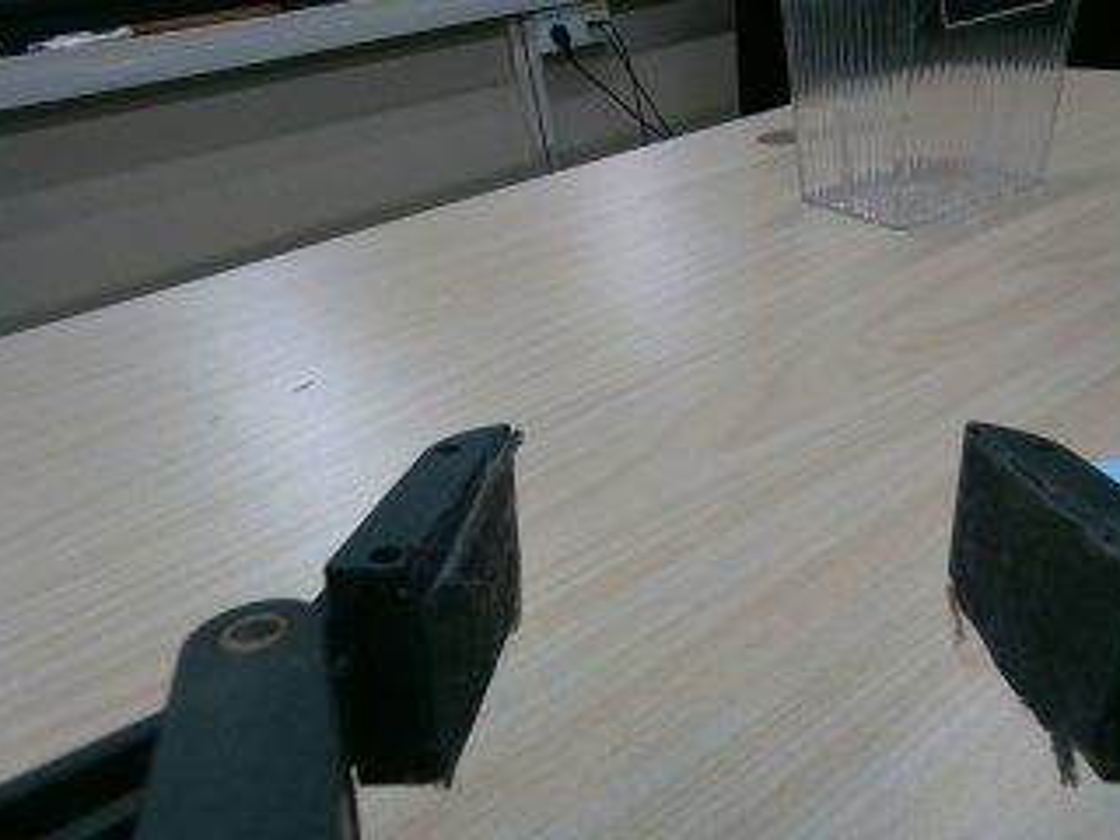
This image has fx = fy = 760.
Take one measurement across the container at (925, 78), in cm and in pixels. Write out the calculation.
Physical span ≈ 12.1 cm
Edges: (796, 113), (1055, 113)
Span in pixels = 1055 - 796 = 259 px
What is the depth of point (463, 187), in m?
1.573
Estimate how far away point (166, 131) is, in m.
1.250
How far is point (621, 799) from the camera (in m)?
0.135
